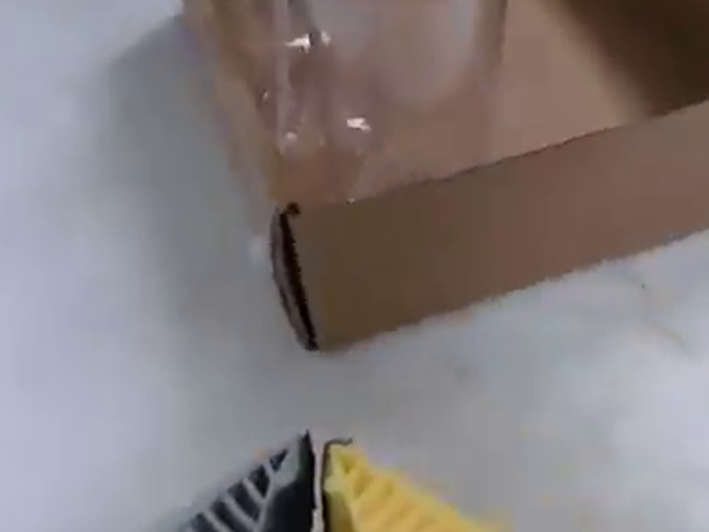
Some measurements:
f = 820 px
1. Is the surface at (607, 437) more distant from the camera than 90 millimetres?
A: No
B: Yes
B
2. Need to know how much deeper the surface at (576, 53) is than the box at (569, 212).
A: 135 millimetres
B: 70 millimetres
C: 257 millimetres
B
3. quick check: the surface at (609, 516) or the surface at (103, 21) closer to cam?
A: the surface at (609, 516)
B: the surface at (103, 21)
A
